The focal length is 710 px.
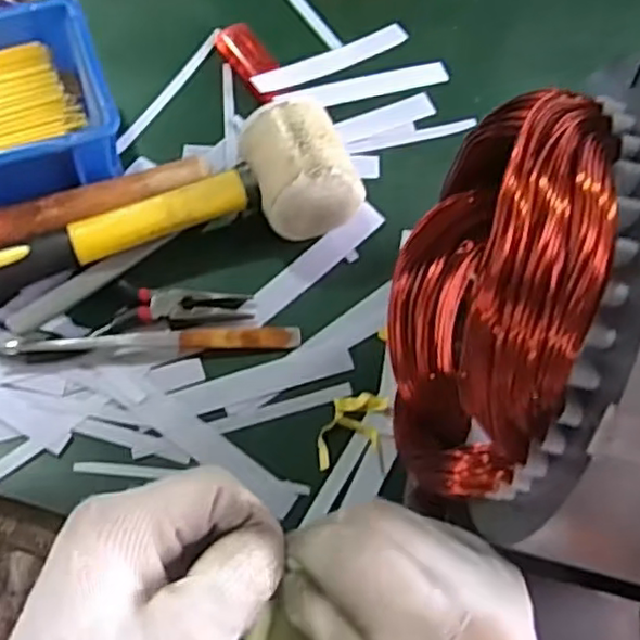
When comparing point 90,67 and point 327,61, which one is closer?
point 90,67

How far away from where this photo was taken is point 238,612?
0.638 feet

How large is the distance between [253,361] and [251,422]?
0.104 ft

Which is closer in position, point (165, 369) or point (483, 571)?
point (483, 571)

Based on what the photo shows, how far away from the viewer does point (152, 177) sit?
364 millimetres

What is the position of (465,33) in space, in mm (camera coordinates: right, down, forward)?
(88, -178, 456)

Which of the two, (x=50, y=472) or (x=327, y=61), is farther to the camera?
(x=327, y=61)

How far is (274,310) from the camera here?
0.365 m

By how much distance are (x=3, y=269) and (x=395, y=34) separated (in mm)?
276

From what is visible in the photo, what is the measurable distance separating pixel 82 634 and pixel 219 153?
10.95 inches

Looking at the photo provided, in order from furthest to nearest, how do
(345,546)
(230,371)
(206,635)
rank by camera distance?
(230,371), (345,546), (206,635)

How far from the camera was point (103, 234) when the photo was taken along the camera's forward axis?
1.118ft

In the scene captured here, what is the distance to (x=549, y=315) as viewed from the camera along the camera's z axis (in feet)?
0.596

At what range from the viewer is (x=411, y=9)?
45.8 cm

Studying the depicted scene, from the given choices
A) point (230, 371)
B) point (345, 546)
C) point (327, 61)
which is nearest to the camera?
point (345, 546)

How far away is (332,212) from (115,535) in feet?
0.666

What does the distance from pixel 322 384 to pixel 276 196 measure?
9.5 cm

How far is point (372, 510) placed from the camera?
0.233 meters

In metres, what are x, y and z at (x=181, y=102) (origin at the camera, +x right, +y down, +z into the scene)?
(-0.082, -0.128, 0.412)

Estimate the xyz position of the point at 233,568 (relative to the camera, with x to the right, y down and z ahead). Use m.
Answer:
(-0.025, 0.070, 0.200)

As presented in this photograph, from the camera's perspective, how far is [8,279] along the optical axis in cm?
33.1

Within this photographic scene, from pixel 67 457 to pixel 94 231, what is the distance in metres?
0.110

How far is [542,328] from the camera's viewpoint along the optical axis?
0.598 feet
